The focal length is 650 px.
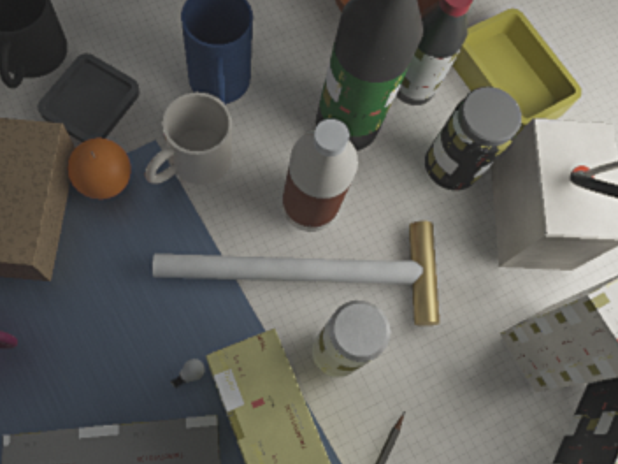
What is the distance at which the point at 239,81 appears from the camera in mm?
725

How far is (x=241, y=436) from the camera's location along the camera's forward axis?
21.70 inches

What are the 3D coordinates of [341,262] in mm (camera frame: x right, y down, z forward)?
(34, 32, 684)

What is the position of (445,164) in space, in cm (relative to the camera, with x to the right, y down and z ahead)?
(14.6, -7.3, 70.4)

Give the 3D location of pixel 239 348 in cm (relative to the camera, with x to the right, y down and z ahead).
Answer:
(-6.2, 10.4, 57.5)

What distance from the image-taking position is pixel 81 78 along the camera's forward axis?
74.3 centimetres

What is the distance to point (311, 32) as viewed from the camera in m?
0.800

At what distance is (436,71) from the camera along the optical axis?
2.338 feet

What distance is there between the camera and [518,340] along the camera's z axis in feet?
2.199

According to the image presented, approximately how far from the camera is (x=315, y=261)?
2.239ft

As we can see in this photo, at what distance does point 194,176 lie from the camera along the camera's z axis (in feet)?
2.297

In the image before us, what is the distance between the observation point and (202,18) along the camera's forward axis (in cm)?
70.7
